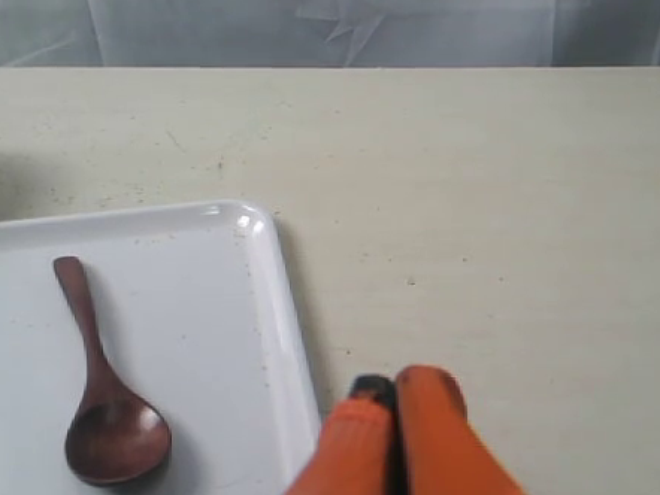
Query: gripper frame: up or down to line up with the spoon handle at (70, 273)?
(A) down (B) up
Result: (A) down
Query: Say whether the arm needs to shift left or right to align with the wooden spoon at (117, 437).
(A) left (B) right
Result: (A) left
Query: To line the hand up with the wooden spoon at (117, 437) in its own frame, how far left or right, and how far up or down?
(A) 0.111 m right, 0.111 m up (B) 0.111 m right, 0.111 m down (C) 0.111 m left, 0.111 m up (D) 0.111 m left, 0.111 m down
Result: (D) 0.111 m left, 0.111 m down
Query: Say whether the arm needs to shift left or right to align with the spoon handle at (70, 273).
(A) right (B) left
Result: (B) left
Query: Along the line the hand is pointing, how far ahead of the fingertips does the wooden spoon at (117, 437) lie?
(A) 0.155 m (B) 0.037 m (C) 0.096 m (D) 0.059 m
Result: (A) 0.155 m
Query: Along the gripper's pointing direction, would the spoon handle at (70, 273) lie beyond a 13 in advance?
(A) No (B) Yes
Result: (A) No
